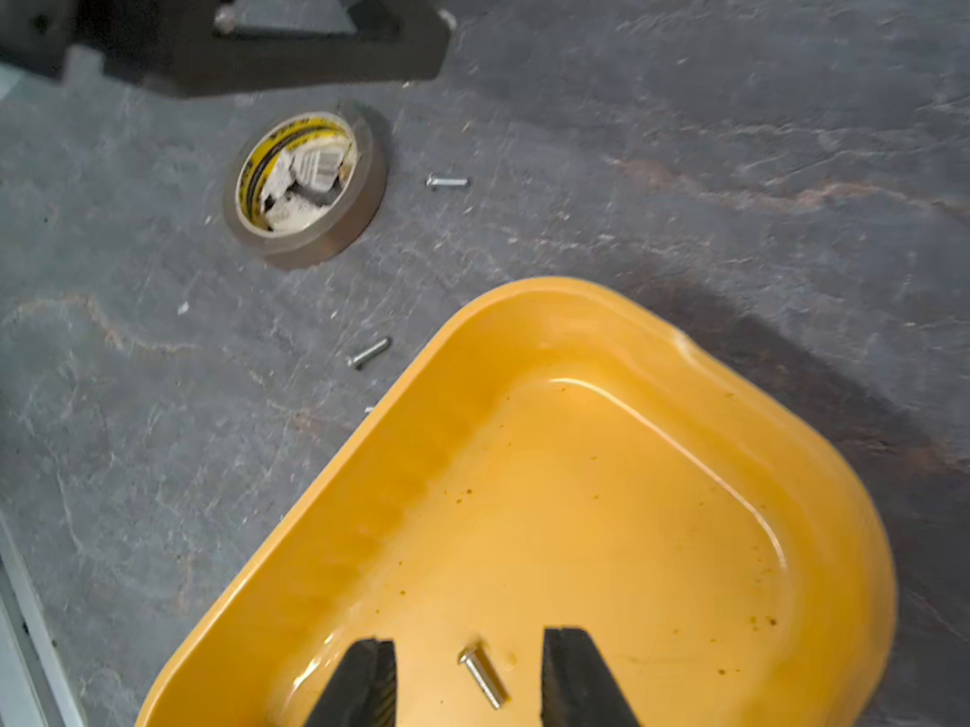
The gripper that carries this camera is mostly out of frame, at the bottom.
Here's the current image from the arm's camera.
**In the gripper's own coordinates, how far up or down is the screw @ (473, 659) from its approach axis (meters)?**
It's 0.127 m down.

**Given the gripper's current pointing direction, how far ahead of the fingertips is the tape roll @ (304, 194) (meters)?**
0.306 m in the pointing direction.

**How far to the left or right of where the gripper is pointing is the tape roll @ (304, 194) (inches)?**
From here, 4.1 in to the left.

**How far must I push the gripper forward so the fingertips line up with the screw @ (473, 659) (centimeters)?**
Roughly 10.2 cm.

